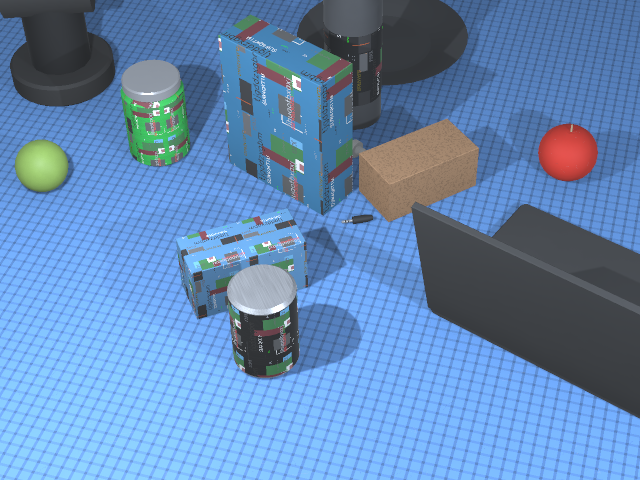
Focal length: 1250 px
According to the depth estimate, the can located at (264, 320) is 130 cm from the camera.
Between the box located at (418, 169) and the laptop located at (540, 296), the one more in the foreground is the laptop.
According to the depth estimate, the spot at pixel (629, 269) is 146 cm from the camera.
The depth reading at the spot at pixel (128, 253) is 151 cm.
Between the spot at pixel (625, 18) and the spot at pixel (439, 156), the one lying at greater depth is the spot at pixel (625, 18).
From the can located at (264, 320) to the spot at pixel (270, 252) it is 13 cm.
